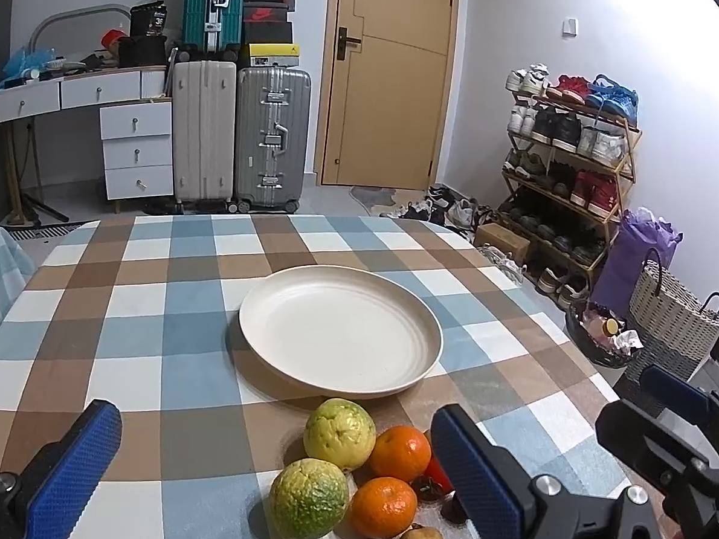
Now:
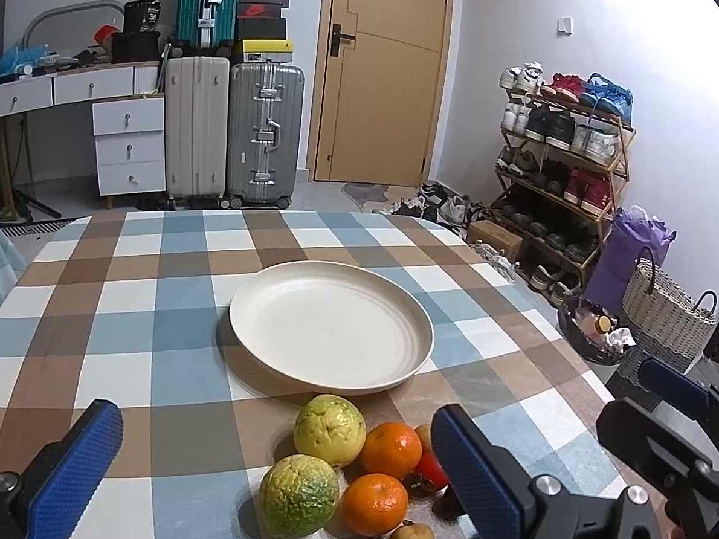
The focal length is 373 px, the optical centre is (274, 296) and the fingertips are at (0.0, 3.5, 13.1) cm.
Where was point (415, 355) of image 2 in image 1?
[424, 358]
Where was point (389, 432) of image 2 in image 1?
[398, 436]
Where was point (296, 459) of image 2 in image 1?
[306, 463]
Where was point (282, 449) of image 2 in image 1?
[292, 452]
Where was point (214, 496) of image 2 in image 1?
[223, 499]
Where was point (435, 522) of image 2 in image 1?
[444, 526]
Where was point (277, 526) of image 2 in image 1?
[286, 530]
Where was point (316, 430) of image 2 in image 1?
[326, 434]
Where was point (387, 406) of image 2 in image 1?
[396, 410]
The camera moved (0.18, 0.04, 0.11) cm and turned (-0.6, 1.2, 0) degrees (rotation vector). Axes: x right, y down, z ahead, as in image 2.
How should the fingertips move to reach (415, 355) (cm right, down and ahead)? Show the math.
Same point in image 1: (424, 358)
Lens distortion: small
Corrected for the turn = (424, 358) rotated by (0.6, -1.2, 0) degrees = (415, 354)
Parallax in y = 354 − 355 = -1 px, too small to triangulate
Depth by eye ≈ 33.5 cm
Right of the camera ≈ 13.5 cm
Down from the camera ≈ 5.6 cm
Offset = (right, down, depth) − fingertips = (13.5, 5.6, 33.5) − (0.0, 3.5, 13.1) = (13.5, 2.1, 20.4) cm
Between the fingers? no
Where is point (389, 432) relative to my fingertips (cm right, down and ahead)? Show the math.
Same point in image 1: (398, 436)
Lens distortion: too large to triangulate
Depth by eye ≈ 22.7 cm
Right of the camera ≈ 7.6 cm
Down from the camera ≈ 9.1 cm
Offset = (right, down, depth) − fingertips = (7.6, 9.1, 22.7) − (0.0, 3.5, 13.1) = (7.6, 5.6, 9.6) cm
Between the fingers? no
